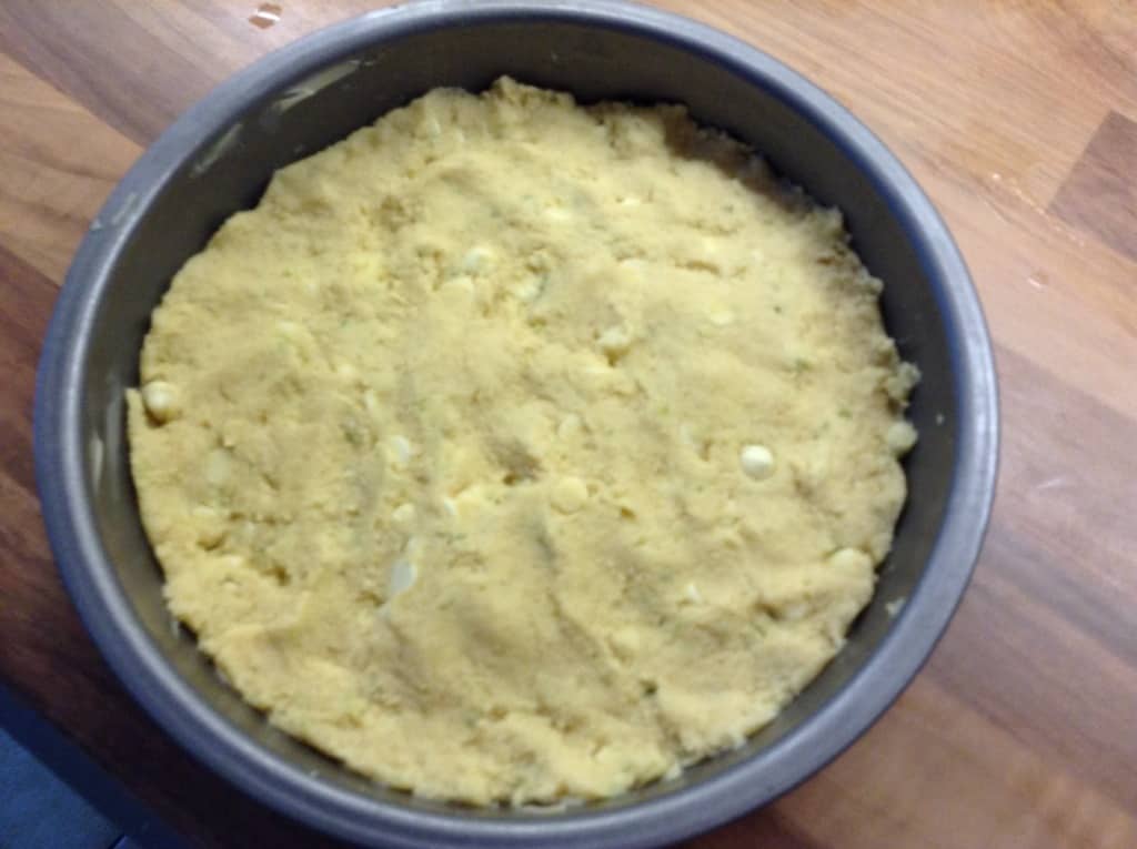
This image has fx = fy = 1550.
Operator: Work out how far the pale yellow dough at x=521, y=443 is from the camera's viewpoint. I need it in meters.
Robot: I'd estimate 0.391 m.
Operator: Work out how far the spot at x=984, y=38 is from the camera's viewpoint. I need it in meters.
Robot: I'd estimate 0.469 m.
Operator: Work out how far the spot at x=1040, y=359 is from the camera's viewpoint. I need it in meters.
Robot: I'd estimate 0.430 m.
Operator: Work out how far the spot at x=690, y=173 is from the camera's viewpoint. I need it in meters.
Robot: I'd estimate 0.429 m.
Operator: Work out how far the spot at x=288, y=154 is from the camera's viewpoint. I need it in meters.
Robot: I'd estimate 0.423 m.
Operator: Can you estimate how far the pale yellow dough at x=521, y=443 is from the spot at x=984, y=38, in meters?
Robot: roughly 0.200 m
